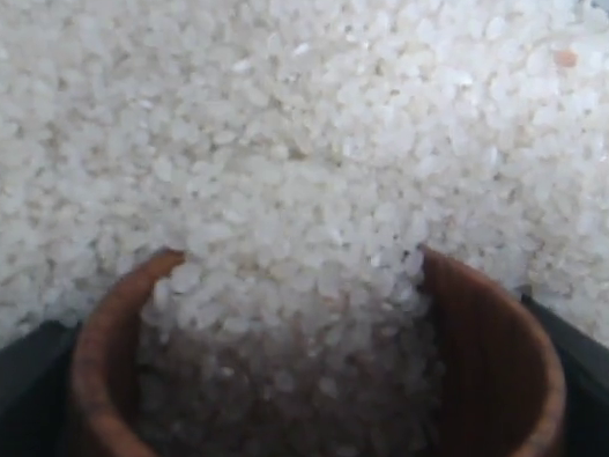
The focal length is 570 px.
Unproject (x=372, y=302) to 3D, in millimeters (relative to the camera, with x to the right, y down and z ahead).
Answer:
(13, 14, 112)

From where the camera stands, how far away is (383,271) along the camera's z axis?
0.373ft

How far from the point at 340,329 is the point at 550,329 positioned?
37mm

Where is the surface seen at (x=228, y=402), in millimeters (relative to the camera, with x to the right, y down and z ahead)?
(-14, 32, 107)

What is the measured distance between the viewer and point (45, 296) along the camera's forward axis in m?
0.109

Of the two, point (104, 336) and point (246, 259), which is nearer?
point (104, 336)

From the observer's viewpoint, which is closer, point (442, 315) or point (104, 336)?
point (104, 336)

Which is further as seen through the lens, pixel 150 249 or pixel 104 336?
pixel 150 249

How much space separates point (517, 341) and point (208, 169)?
0.216 feet

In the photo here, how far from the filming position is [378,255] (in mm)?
114

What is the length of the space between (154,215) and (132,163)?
1.2cm

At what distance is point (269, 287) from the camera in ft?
0.361

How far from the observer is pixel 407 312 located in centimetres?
11.4

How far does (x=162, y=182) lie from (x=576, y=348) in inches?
3.15

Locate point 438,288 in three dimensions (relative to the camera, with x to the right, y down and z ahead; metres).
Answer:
(0.026, 0.012, 0.113)

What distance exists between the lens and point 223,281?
0.110 meters

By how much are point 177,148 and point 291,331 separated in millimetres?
44

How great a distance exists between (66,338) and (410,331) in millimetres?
63

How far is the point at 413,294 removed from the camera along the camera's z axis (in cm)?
11.5

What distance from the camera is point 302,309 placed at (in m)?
0.110

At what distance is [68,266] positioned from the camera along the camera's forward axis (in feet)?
0.360
